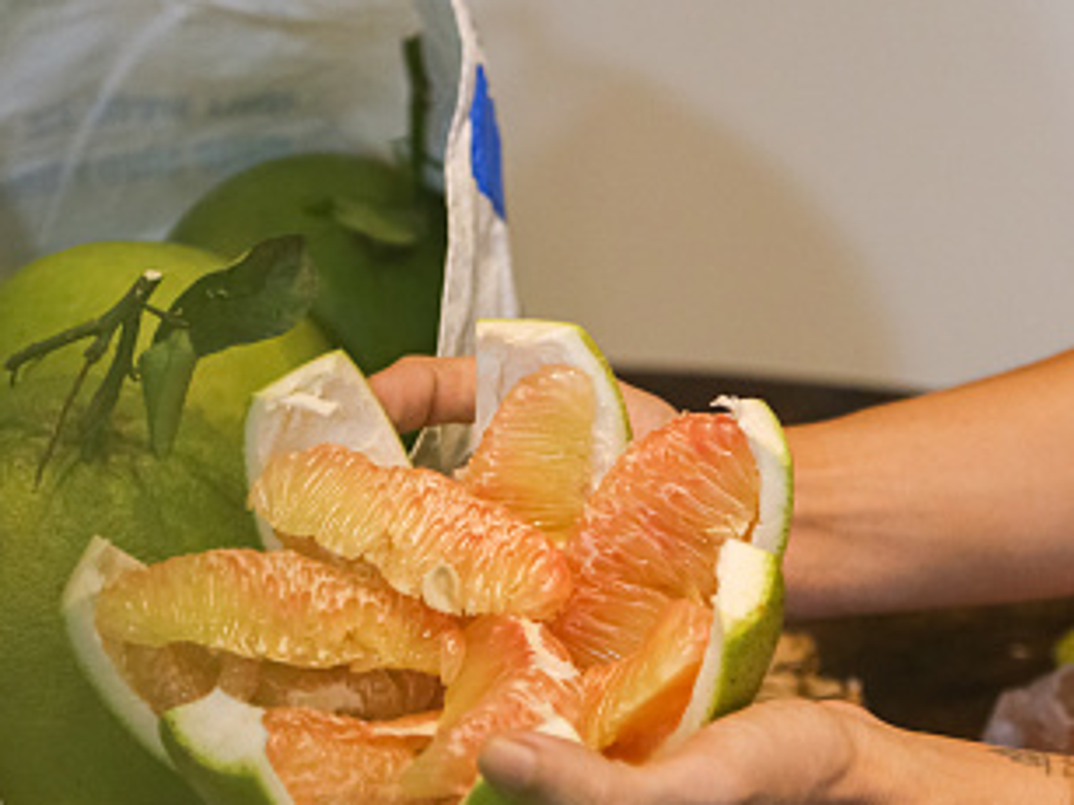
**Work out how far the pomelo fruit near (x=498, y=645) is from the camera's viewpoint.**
776 millimeters

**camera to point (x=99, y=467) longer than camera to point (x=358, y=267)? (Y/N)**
N

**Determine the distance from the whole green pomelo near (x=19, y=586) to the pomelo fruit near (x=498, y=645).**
133 millimeters

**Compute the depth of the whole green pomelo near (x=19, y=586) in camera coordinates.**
803 millimeters

